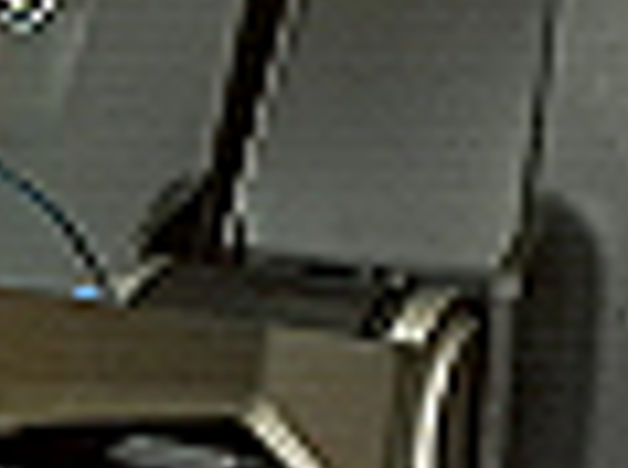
Measure the straight-line distance from pixel (15, 324) to pixel (122, 58). [centimetres] Round it. Number only.
Answer: 41
How far off is pixel (175, 398) from whoever took this picture (centimetres)? Round it. Number only.
Answer: 28
Of pixel (122, 58) and pixel (558, 37), which sits deeper in the scene?
Answer: pixel (122, 58)
Need the closer of pixel (345, 69) and pixel (345, 398) to the camera.
Answer: pixel (345, 398)
